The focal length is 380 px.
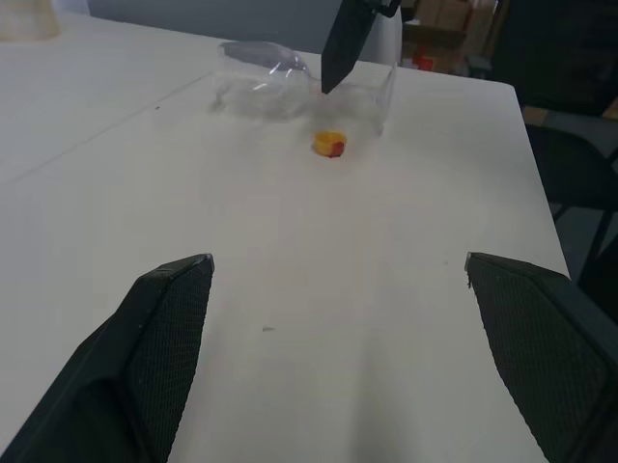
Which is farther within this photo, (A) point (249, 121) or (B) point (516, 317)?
(A) point (249, 121)

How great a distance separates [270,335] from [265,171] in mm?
168

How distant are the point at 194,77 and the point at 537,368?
490 millimetres

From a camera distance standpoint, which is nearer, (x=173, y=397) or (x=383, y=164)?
(x=173, y=397)

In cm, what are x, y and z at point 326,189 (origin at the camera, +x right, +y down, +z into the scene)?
(1.4, -3.5, 30.5)

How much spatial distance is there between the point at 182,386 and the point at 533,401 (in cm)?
7.0

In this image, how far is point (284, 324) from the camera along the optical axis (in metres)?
0.19

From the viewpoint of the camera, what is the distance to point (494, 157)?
36.4 centimetres

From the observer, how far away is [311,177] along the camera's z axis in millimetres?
318

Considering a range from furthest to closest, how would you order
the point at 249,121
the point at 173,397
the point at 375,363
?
the point at 249,121 > the point at 375,363 > the point at 173,397

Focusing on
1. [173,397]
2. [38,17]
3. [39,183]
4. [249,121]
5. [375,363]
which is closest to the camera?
[173,397]

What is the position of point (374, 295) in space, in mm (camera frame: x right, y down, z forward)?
(36, 35, 215)

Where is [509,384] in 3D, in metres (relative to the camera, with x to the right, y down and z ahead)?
(0.043, 0.033, 0.082)

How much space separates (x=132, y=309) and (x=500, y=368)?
0.259 ft

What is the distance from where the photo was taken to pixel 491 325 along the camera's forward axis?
91 millimetres

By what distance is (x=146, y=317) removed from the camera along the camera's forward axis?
0.214 feet

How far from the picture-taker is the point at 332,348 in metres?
0.18

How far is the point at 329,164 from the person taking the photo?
335mm

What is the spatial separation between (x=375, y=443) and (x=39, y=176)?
0.30 m

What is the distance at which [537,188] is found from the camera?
1.072ft

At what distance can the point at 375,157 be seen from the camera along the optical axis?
13.74 inches

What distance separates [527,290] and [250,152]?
0.970 ft

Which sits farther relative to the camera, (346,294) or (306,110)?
(306,110)
